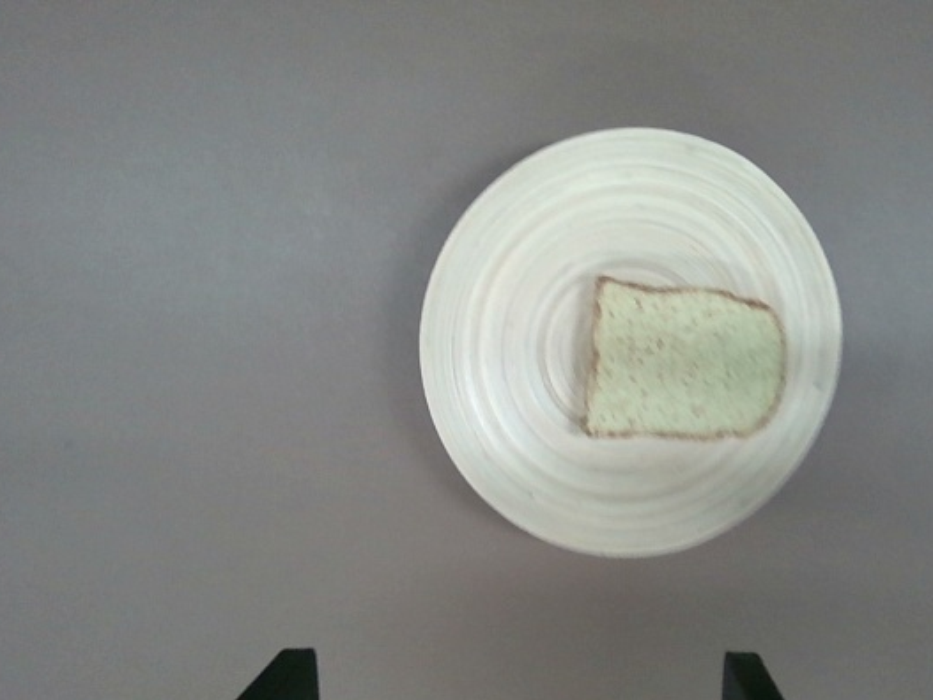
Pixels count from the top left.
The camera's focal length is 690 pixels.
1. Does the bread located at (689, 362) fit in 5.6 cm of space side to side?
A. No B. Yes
A.
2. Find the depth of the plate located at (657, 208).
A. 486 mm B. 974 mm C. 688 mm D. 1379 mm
A.
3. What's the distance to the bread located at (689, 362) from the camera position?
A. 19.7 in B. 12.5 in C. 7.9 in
A.
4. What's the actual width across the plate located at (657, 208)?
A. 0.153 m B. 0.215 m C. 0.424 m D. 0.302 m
D.
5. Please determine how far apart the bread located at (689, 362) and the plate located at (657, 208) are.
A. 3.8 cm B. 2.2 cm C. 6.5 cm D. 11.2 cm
D.
